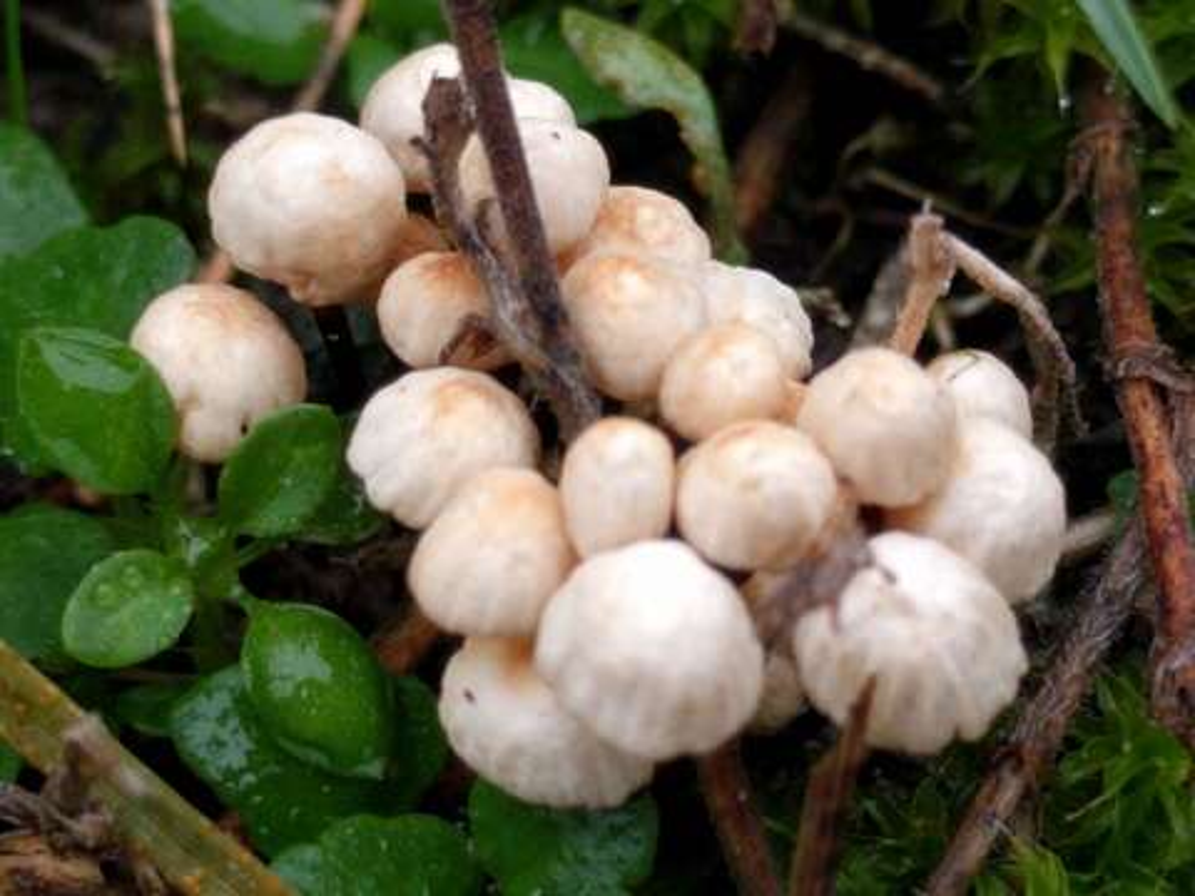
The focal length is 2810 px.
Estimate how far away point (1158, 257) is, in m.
0.153
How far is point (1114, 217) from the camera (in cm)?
14.7
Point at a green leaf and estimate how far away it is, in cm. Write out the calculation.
Position in the image: (665, 93)
Edge pixels: (573, 8), (745, 257)
Apparent size = √((745 - 573)² + (257 - 8)²) = 303 px
Physical size ≈ 1.7 cm
Distance from the camera = focal length × physical size / apparent size = 2810 × 1.7 / 303 = 15.8 cm
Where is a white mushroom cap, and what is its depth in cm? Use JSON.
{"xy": [914, 648], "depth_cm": 11.2}
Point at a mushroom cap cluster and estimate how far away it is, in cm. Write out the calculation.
Position in the image: (643, 479)
Edge pixels: (210, 202), (1016, 680)
Apparent size = √((1016 - 210)² + (680 - 202)²) = 937 px
Physical size ≈ 3.9 cm
Distance from the camera = focal length × physical size / apparent size = 2810 × 3.9 / 937 = 11.7 cm
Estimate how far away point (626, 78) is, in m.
0.154
